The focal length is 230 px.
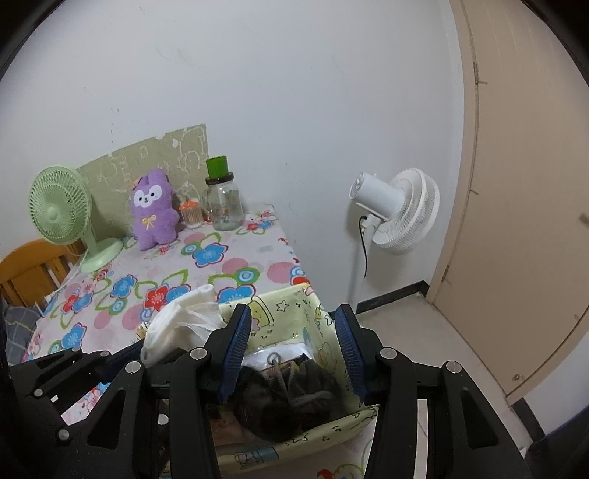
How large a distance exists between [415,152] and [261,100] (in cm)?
61.0

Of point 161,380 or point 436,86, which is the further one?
point 436,86

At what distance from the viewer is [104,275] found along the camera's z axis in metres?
0.44

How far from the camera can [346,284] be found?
101.2 centimetres

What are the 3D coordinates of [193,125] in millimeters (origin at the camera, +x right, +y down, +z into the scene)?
(-282, -359, 524)

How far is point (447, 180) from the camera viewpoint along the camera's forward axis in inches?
33.28

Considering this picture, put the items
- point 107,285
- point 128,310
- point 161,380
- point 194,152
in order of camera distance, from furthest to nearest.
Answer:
point 194,152, point 107,285, point 128,310, point 161,380

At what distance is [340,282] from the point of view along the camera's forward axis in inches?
39.07

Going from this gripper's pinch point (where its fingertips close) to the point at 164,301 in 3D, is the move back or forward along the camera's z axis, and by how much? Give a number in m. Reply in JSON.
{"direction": "forward", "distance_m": 0.232}

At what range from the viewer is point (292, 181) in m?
0.70

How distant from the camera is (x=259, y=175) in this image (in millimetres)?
659

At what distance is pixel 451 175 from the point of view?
2.745 ft

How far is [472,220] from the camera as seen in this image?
2.608ft

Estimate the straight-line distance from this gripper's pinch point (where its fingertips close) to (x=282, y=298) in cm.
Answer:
10.3

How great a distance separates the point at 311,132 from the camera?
626mm

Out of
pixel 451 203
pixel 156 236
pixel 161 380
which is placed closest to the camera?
pixel 161 380

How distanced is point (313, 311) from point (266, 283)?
181 millimetres

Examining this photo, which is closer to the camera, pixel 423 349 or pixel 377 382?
pixel 377 382

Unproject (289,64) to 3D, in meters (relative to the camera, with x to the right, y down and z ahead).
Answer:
(-0.010, -0.545, 0.490)

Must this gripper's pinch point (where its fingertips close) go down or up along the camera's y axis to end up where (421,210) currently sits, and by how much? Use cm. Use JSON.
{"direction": "up", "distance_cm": 14.6}

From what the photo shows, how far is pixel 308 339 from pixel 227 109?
23.95 inches

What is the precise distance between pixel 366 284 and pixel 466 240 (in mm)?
560

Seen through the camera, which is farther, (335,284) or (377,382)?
(335,284)

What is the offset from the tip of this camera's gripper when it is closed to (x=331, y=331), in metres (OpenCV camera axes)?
(0.033, 0.032, 0.058)

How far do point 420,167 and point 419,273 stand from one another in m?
0.63

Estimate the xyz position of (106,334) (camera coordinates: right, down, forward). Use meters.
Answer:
(-0.339, 0.149, 0.287)

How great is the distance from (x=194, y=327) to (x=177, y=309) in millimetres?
17
